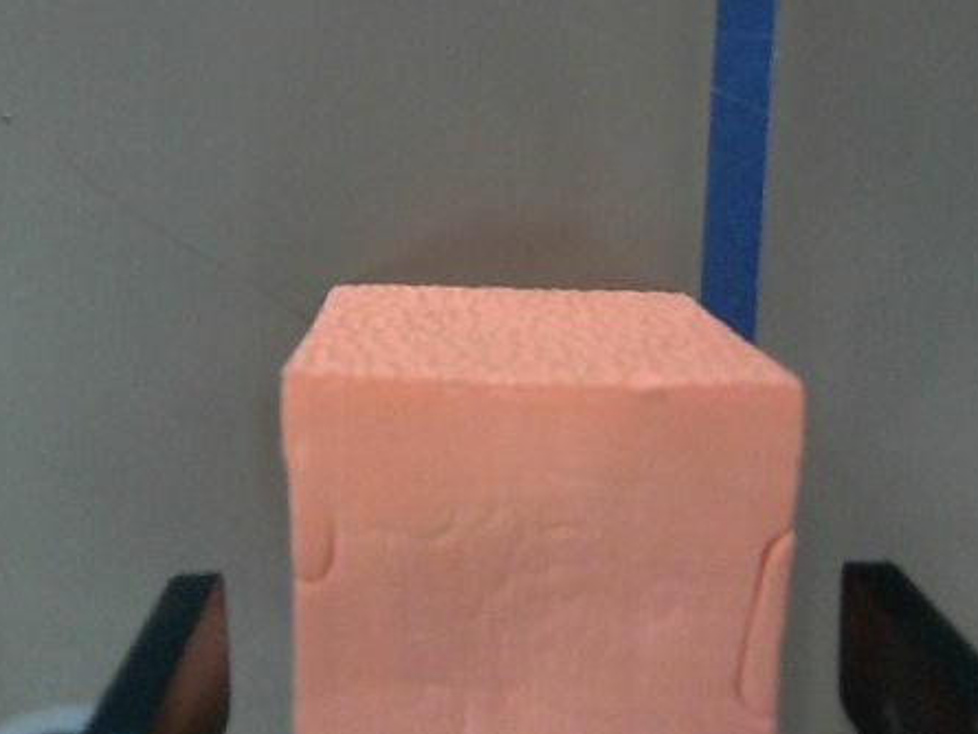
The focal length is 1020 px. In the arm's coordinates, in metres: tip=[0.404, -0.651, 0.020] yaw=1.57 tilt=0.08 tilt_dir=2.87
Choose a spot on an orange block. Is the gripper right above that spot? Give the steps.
Orange block: at (546, 530)
Going straight down, the gripper lands at: (526, 593)
Gap right in the picture ≈ -0.001 m
Gap up in the picture ≈ 0.024 m
Picture right, in the arm's axes = (cos(yaw), sin(yaw)) = (cos(1.57), sin(1.57)) = (0.001, 1.000)
Picture up, in the arm's axes = (-sin(yaw), cos(yaw)) = (-1.000, 0.001)
Move = gap right × picture right + gap up × picture up = -0.001 × (0.001, 1.000) + 0.024 × (-1.000, 0.001) = (-0.024, -0.001) m
Target = tip + move = (0.404, -0.651) + (-0.024, -0.001) = (0.380, -0.652) m
Distance to move = √((-0.024)² + (-0.001)²) = 0.024 m
Lined up (within 0.02 m)? 0.024 ≥ 0.02, so no
